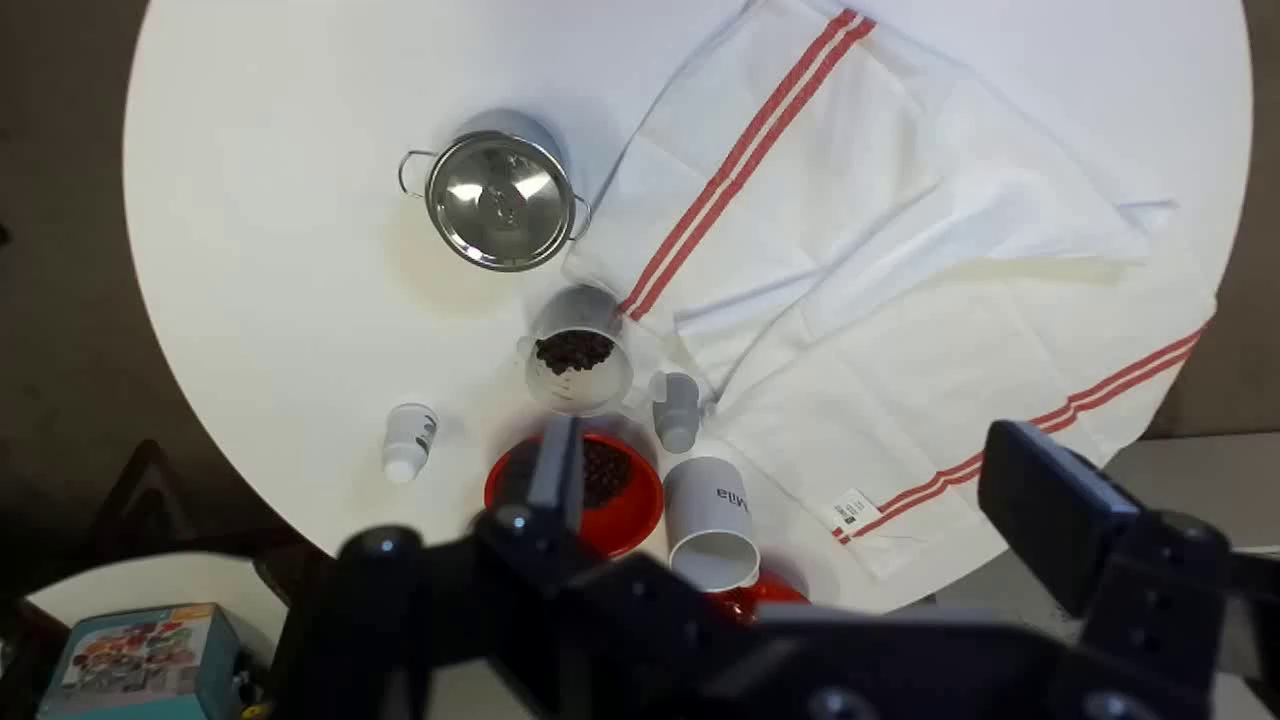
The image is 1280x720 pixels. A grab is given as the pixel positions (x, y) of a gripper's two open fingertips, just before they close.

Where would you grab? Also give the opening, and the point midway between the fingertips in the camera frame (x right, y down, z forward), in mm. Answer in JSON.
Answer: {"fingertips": [[370, 433], [444, 459]], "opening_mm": 66, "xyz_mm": [-206, 74, 643]}

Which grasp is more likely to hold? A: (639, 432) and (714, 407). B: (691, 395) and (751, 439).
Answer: A

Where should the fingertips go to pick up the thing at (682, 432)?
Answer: [[642, 420], [709, 412]]

